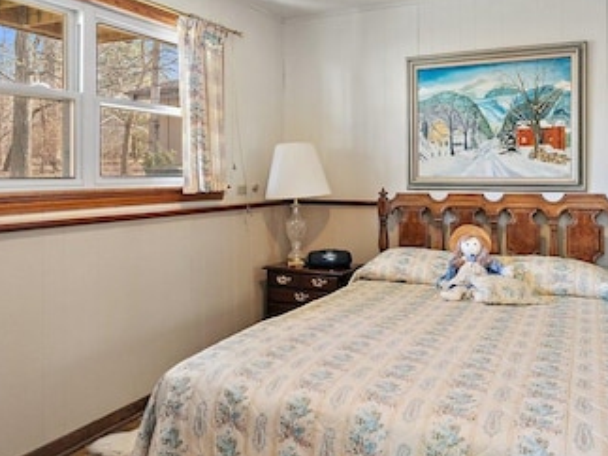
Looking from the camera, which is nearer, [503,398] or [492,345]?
[503,398]

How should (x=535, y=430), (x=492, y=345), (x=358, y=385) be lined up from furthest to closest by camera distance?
(x=492, y=345), (x=358, y=385), (x=535, y=430)

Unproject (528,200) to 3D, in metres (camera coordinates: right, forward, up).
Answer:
(1.43, 3.36, 0.18)

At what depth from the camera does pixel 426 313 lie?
2594 mm

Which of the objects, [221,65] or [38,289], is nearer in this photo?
[38,289]

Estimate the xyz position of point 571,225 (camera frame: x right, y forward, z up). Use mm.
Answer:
(1668, 3278, 19)

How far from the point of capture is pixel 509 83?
3.41 metres

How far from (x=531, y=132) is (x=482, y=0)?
3.15 feet

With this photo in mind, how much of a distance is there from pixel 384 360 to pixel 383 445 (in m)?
0.42

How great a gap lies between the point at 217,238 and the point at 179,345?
0.68 meters

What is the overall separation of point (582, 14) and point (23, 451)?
3.77m

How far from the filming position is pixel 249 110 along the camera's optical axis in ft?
12.9

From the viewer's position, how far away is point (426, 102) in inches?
146

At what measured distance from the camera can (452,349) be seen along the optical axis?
205 centimetres

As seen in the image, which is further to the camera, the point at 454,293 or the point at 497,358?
the point at 454,293

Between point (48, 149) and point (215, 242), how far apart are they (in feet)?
3.87

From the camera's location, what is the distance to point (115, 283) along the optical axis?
2934 millimetres

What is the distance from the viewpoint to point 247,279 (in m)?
3.89

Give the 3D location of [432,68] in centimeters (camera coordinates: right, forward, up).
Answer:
(90, 366, 111)

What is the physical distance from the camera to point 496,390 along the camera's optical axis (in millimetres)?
1664

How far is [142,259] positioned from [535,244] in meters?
2.34

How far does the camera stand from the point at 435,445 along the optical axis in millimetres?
1489

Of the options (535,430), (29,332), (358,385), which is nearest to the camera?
(535,430)
